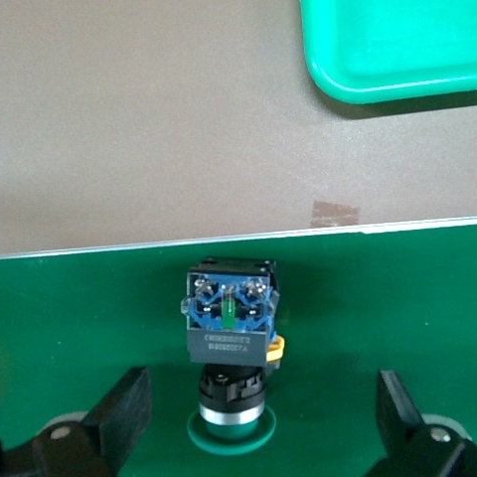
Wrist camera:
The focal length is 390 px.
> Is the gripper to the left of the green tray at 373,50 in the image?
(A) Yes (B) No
(A) Yes
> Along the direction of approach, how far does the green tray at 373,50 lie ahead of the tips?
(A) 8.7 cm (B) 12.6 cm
(A) 8.7 cm
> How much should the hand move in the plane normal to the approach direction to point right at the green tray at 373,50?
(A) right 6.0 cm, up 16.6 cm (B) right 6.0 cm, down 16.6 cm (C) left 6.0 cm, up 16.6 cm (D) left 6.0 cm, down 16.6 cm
(A) right 6.0 cm, up 16.6 cm
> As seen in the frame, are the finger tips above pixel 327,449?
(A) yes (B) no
(A) yes
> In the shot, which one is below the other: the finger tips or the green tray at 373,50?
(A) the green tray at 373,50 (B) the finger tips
(B) the finger tips
